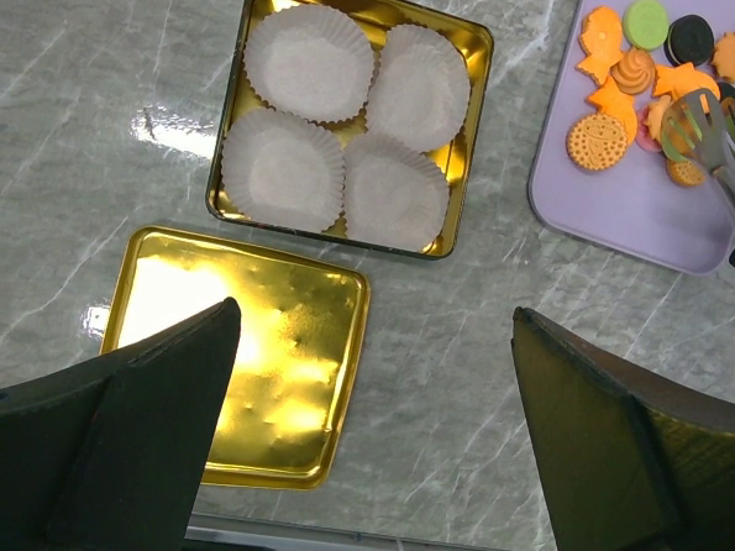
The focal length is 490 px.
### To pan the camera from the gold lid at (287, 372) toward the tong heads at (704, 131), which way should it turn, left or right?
Right

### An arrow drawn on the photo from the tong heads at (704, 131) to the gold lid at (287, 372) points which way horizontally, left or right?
Left

